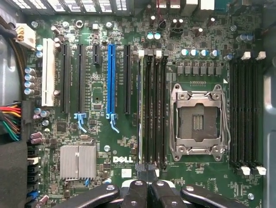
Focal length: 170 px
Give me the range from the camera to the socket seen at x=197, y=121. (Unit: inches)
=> 8.9 in
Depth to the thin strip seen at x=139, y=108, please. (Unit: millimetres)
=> 225 mm
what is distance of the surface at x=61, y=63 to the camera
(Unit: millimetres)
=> 219 mm
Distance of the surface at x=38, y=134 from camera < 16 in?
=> Yep
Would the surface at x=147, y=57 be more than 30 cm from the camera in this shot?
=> Nope
